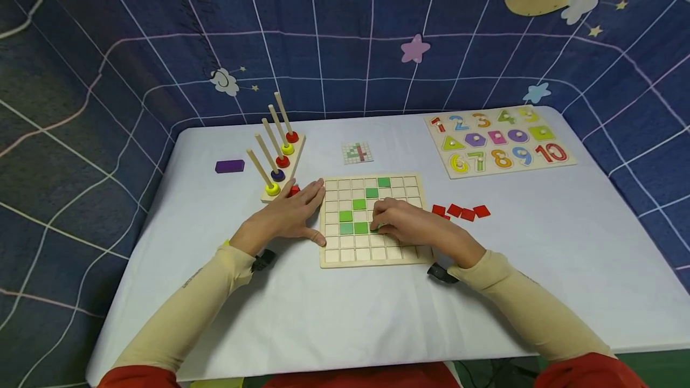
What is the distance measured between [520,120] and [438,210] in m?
0.375

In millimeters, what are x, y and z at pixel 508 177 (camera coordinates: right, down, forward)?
(348, -41, 578)

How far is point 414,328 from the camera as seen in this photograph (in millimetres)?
424

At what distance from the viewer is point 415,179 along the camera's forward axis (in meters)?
0.581

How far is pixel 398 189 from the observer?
0.569m

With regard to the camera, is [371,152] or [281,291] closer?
[281,291]

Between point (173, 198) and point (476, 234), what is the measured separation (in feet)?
2.112

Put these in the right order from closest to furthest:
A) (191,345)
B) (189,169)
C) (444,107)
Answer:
(191,345) → (189,169) → (444,107)

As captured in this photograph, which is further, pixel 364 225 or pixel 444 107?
pixel 444 107

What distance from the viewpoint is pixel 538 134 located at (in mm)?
639

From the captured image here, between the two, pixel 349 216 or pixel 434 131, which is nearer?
pixel 349 216

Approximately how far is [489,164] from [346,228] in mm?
366

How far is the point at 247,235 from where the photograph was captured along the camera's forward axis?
15.94 inches

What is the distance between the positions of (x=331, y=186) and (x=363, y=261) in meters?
0.199

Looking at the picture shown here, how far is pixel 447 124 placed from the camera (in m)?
0.668

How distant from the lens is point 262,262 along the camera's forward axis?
17.55 inches

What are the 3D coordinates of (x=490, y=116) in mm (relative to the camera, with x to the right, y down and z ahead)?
(363, -227, 682)

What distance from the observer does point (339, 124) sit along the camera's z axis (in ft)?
2.322

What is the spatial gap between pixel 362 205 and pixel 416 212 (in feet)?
0.504

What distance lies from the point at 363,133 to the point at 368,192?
0.669 ft

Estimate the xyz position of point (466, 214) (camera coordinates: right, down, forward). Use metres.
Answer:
(0.234, 0.046, 0.534)

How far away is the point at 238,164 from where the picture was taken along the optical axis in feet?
2.019

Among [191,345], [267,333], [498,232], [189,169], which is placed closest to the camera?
[191,345]
